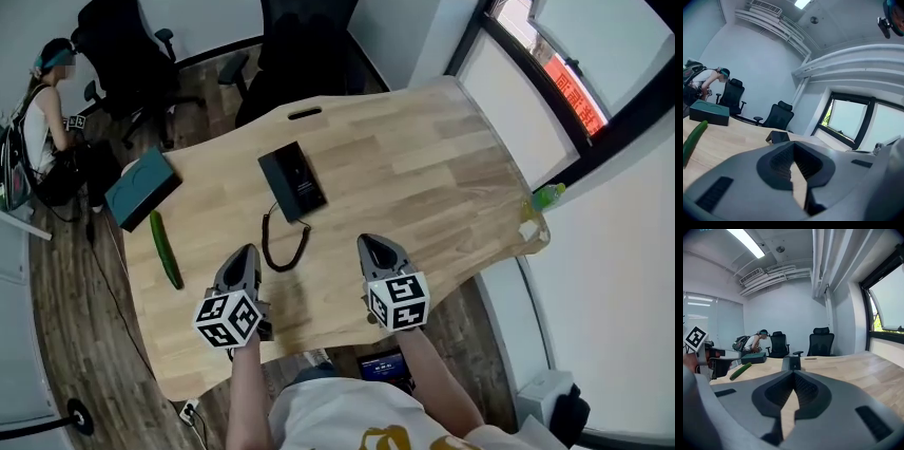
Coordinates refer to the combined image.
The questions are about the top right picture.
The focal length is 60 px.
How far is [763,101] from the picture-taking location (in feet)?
5.515

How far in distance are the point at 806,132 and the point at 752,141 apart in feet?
3.811

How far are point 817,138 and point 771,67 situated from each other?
195.2cm

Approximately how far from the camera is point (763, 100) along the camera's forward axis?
1682mm

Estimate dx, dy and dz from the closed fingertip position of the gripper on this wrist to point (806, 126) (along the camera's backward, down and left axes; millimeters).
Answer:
(-1200, 282, -265)

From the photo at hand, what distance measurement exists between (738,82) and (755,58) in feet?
2.480

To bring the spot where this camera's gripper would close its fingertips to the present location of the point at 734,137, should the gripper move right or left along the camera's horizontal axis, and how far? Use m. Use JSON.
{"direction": "left", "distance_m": 0.300}

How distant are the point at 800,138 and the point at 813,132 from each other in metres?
0.859

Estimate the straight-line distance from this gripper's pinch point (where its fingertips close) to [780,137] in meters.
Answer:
0.261

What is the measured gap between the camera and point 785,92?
6.321 ft

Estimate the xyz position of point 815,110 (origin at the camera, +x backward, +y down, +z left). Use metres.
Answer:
(-1.282, 0.005, -0.441)

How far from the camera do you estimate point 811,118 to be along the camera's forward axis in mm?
1294

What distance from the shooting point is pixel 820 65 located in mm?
1061

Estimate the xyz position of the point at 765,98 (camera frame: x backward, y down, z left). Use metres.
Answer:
(-1.684, -0.326, 0.774)

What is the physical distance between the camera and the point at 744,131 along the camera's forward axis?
327 millimetres

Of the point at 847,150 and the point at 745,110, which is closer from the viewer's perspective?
the point at 847,150

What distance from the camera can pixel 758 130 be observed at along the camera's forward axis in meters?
0.425

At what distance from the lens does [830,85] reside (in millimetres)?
1178

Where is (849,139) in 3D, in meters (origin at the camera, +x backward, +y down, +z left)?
(-0.821, 0.475, -0.901)

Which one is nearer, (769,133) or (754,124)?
(769,133)

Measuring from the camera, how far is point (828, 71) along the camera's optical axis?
1.020 metres

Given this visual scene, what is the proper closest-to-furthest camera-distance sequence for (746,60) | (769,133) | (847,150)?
(769,133) < (847,150) < (746,60)

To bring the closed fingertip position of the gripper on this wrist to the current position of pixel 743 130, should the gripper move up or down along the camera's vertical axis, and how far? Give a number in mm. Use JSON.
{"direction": "down", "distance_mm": 68}

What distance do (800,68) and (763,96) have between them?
1.178 m

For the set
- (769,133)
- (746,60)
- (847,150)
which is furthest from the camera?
(746,60)

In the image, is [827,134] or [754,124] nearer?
[827,134]

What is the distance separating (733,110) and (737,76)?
0.884 metres
